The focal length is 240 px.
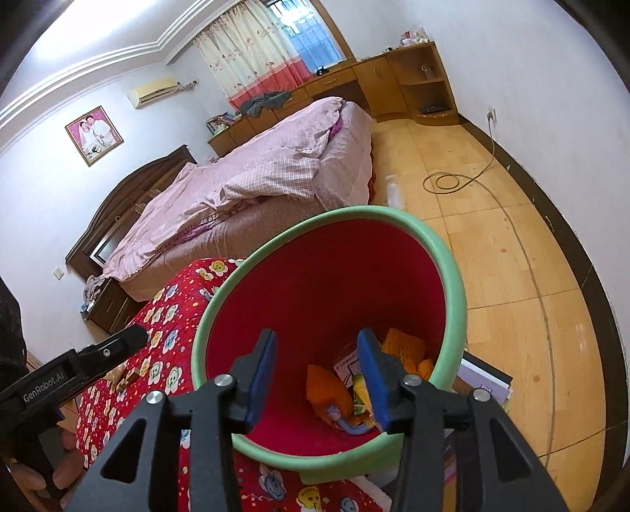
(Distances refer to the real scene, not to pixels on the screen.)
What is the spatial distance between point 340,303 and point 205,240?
0.768 meters

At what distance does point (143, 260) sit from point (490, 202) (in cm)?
194.4

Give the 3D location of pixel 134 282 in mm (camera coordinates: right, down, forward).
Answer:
(-1300, 64, 1374)

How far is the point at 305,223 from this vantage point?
26.9cm

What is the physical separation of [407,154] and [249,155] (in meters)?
1.125

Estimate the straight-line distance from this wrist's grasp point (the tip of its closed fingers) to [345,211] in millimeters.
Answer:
152

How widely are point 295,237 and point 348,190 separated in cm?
65.6

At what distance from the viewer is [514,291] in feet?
1.983

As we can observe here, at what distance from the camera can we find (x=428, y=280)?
0.630 ft

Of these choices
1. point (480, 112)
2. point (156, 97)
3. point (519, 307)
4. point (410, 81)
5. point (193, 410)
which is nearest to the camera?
point (193, 410)

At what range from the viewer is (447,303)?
13.2cm

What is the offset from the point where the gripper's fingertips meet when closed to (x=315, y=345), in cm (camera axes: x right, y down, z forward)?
(-0.2, 7.5, 23.6)

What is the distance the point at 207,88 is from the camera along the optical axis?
2.598m

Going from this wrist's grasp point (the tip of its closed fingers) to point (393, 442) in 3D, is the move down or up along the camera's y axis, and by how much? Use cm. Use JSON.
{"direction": "down", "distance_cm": 5.8}

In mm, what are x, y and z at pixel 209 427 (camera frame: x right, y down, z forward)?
(-31, 44, 55)

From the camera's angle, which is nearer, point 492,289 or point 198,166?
point 492,289

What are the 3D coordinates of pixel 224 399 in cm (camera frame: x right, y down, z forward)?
(-3.1, 4.3, 7.1)

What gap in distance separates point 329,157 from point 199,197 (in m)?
0.835

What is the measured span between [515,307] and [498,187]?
2.358 feet

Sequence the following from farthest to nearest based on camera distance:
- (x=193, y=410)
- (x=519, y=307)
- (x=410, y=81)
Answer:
1. (x=410, y=81)
2. (x=519, y=307)
3. (x=193, y=410)

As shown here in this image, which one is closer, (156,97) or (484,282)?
(484,282)

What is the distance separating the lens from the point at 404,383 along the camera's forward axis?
0.074 m

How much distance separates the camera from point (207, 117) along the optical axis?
297.1 centimetres

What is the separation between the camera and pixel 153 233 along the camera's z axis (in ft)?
4.180

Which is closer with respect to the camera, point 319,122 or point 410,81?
point 319,122

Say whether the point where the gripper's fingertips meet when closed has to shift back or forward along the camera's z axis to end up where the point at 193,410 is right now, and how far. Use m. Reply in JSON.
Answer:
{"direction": "back", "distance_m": 0.067}

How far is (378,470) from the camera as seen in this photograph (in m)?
0.112
